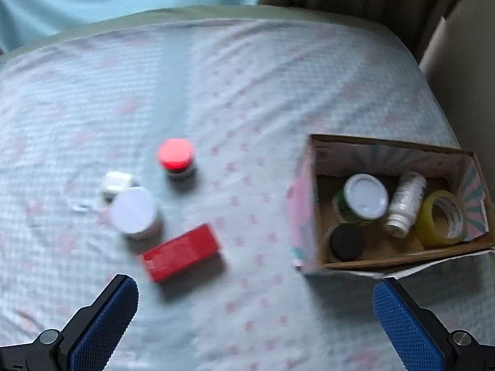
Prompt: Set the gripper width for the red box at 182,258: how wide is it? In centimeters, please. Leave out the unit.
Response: 4.5

